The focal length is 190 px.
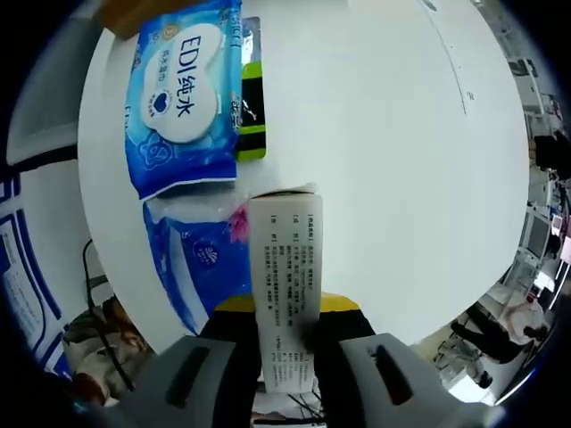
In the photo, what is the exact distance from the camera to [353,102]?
146 millimetres

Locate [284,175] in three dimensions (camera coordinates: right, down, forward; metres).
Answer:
(-0.002, -0.031, 0.160)

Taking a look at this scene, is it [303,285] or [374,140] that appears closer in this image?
[303,285]

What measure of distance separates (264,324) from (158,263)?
0.120m

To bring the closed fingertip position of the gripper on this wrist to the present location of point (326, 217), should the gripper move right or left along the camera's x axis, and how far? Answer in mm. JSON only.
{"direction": "right", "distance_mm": 26}

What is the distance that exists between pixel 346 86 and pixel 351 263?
0.179m

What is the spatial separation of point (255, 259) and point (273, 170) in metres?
0.101

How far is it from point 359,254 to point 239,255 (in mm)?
125

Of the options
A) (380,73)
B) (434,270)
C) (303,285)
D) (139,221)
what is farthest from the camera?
(434,270)

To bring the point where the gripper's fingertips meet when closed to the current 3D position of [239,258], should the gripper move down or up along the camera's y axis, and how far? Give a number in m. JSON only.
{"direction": "up", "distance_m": 0.022}

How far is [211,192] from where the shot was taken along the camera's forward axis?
0.517ft

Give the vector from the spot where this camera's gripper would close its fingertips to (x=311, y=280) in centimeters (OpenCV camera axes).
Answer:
(-0.1, -2.7, -5.5)

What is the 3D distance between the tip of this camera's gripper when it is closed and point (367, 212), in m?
0.098

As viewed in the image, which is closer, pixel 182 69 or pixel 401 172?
pixel 182 69

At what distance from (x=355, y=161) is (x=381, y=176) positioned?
0.032 metres

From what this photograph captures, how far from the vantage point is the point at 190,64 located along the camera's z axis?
0.320ft

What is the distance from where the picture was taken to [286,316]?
0.236 ft

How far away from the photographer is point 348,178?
0.538 ft

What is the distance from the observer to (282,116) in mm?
147

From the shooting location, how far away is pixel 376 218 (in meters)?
0.176

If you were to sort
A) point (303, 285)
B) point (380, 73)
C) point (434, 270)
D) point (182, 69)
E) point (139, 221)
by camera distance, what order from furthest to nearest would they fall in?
point (434, 270) > point (139, 221) > point (380, 73) > point (182, 69) > point (303, 285)

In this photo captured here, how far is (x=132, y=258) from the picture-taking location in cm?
16.9

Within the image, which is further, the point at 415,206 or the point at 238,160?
the point at 415,206

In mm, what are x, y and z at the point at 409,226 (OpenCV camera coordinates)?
(142, 18, 182)

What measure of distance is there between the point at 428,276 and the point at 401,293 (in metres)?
0.054

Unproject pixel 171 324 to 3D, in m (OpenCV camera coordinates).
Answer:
(-0.165, 0.164, 0.198)

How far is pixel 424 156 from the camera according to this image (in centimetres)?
16.3
